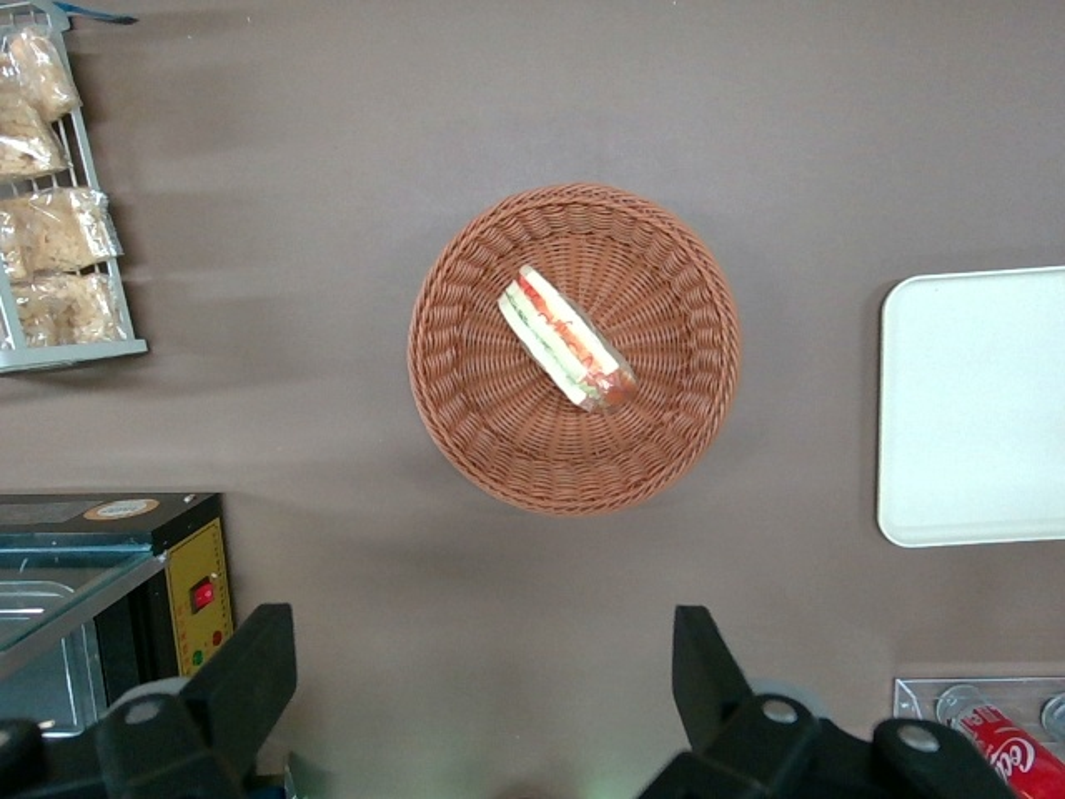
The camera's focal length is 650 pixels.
For the tray seen at 974,350 to end up at the basket seen at 616,253, does it shift right or left? left
Is the measured width of the basket seen at 616,253 below 70 cm? Yes
